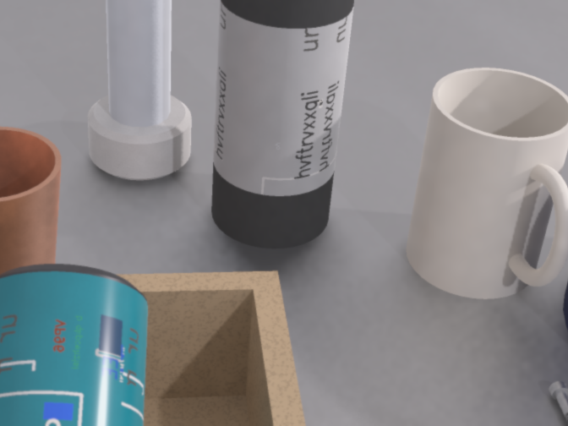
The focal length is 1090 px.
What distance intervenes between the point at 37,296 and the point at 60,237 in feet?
0.902

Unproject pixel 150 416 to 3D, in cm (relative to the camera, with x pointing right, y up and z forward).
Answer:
(-6.8, -10.3, 54.9)

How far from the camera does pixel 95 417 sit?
384 millimetres

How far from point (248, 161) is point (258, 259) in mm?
64

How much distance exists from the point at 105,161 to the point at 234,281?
222mm

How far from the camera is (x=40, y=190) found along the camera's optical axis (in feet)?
1.744

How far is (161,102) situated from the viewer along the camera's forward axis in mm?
709

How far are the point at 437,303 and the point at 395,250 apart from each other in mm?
53

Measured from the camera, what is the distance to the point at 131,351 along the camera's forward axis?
1.335 ft

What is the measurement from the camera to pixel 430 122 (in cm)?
61.8

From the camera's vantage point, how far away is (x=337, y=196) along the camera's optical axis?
72.4 centimetres

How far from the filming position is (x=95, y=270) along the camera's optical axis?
410 mm

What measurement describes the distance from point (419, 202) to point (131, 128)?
0.196 metres

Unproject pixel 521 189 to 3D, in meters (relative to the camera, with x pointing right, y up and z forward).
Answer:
(0.132, 0.013, 0.603)

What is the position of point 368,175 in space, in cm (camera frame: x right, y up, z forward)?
(5.8, 2.6, 74.7)

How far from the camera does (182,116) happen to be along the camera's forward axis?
2.380ft

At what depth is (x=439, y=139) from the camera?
609 millimetres
